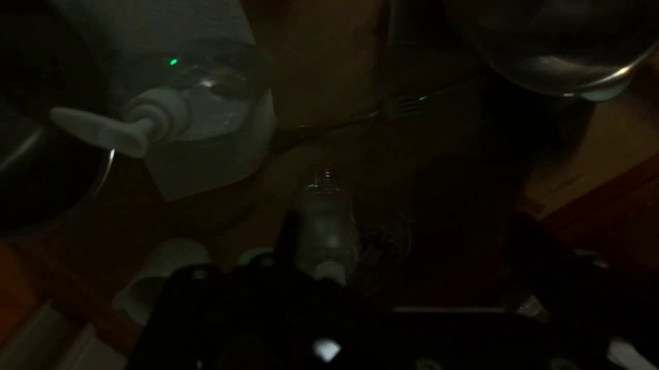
the spot at [163, 38] distance from viewpoint - 0.395 metres.
line length the spot at [324, 81] to the spot at [335, 132] - 0.063 metres.
the spot at [4, 110] depth estimate - 0.414 metres.
more distant: the spot at [244, 237] or the spot at [324, 81] - The spot at [244, 237].
depth reading for the spot at [405, 244] - 0.492 metres.
point-to-point distance the spot at [4, 110]–the spot at [405, 244] - 0.487 metres.
the spot at [335, 132] distance from lens - 0.459 metres.
the spot at [319, 84] distance to camera - 0.433 metres.
